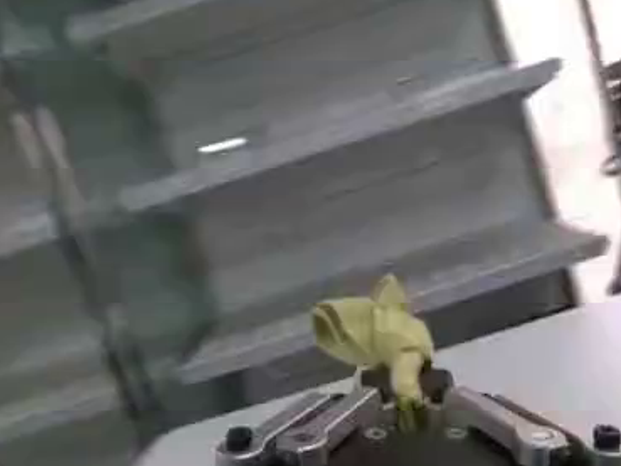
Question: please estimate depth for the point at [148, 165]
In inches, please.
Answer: 55.5 inches

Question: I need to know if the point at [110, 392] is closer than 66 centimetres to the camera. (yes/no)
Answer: no

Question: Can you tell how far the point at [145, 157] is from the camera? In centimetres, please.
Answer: 140.6 centimetres

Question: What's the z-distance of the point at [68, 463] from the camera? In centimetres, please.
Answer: 154.6 centimetres

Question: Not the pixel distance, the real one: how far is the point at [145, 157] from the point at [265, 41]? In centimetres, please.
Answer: 42.0 centimetres

